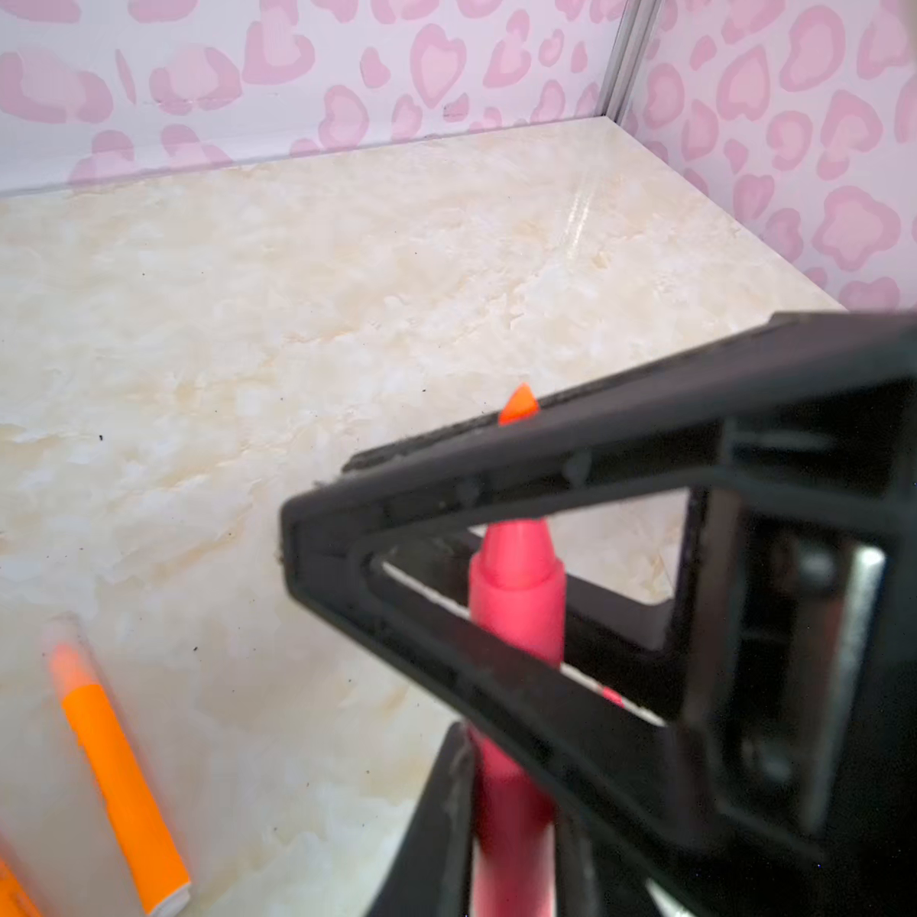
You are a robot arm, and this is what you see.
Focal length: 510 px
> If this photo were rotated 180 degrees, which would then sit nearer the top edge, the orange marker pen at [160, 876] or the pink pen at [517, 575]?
the orange marker pen
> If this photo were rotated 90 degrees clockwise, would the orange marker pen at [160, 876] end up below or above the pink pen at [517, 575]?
above
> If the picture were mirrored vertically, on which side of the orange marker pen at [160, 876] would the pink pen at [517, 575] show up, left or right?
right
